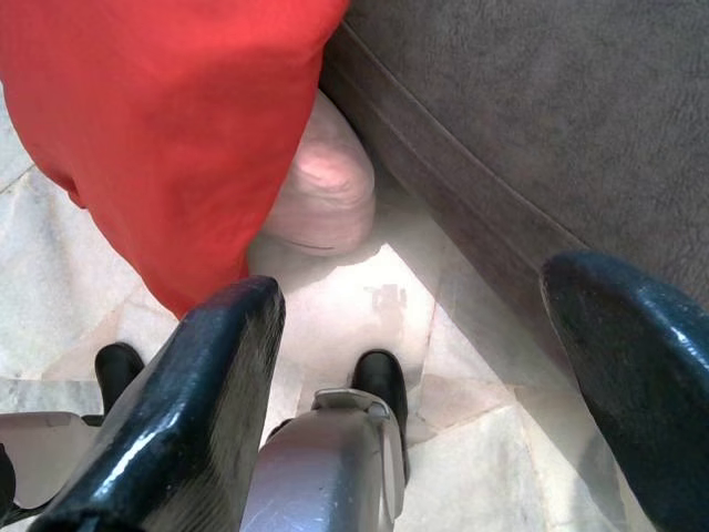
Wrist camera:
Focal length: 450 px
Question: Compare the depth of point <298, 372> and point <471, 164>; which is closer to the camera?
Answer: point <471, 164>

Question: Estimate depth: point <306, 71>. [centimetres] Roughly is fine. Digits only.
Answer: 21

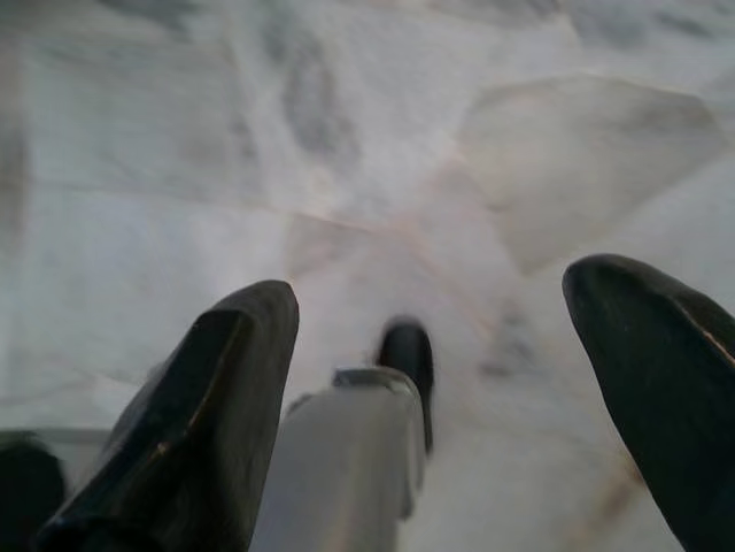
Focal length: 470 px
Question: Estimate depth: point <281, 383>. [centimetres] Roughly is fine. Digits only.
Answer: 9

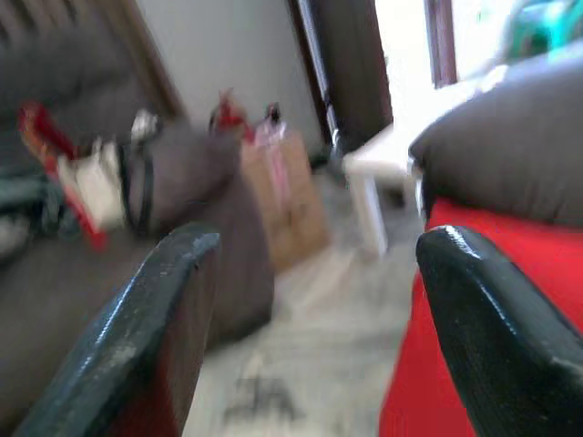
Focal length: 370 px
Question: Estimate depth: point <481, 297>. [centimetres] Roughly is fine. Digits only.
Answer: 7

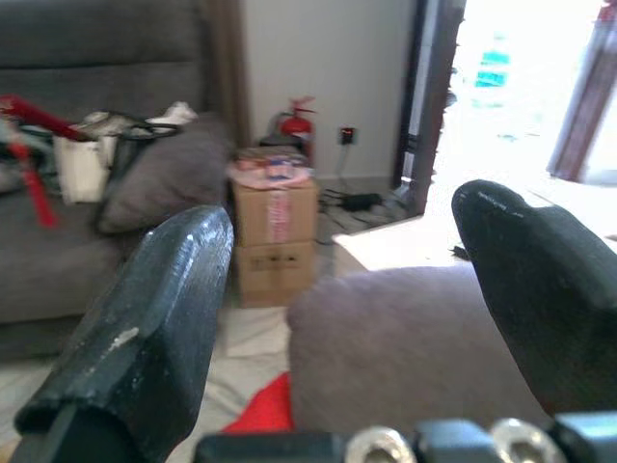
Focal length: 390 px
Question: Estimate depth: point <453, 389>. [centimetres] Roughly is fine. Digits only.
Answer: 39

